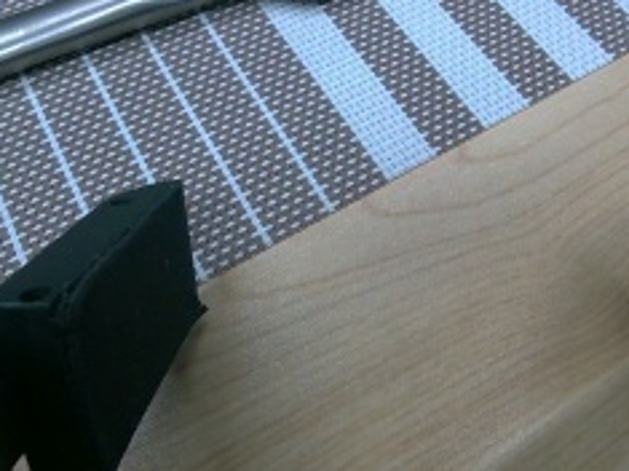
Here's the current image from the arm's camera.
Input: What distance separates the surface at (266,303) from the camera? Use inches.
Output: 4.0 inches, roughly.
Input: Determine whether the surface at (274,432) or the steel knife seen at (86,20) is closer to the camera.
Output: Looks like the surface at (274,432).
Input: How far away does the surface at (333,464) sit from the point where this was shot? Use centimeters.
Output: Maybe 9.0 centimeters.
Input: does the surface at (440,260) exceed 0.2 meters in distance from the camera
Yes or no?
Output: No.
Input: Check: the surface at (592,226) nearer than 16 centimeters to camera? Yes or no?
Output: Yes.
